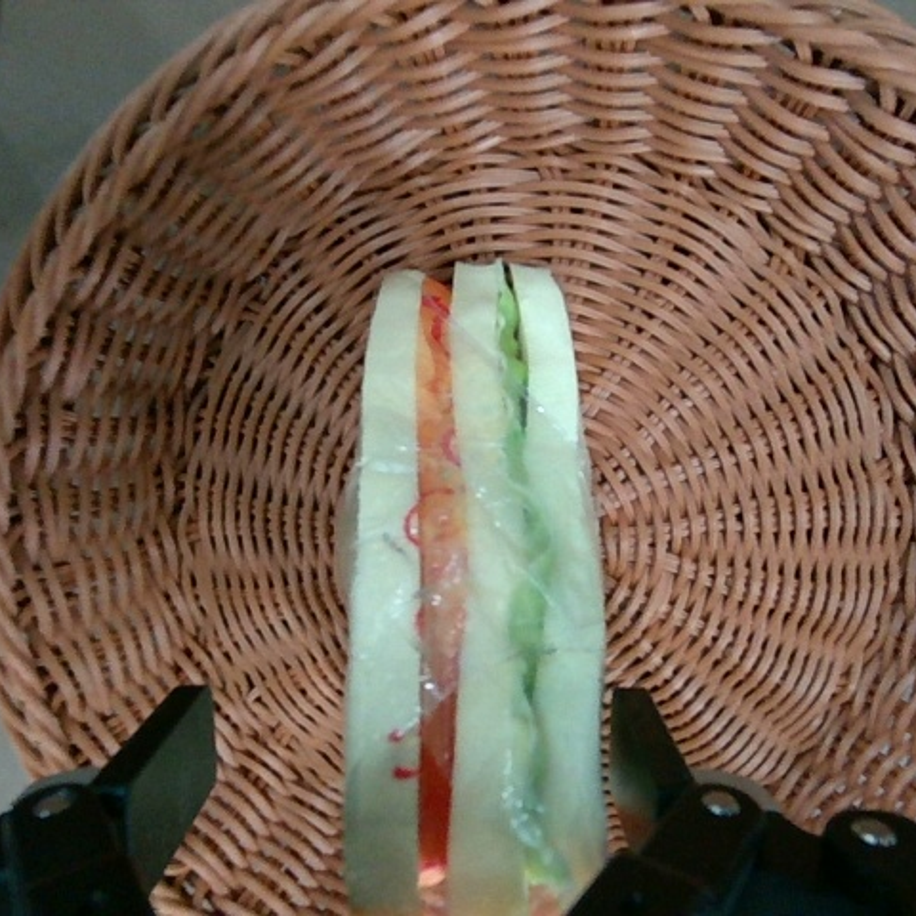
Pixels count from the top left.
| gripper-frame in-plane gripper move to the basket at (773, 382) (inches; use signs: + is right and down) | (4, -3) |
| the basket at (773, 382) forward offset from fingertips along the approach axis (inches) | 2 |
| L/R of the sandwich at (468, 573) w.r.t. gripper | right |
| estimated depth of the sandwich at (468, 573) (inches) | 5 |
| Image-frame vertical shift to point the gripper at the sandwich at (468, 573) | up |
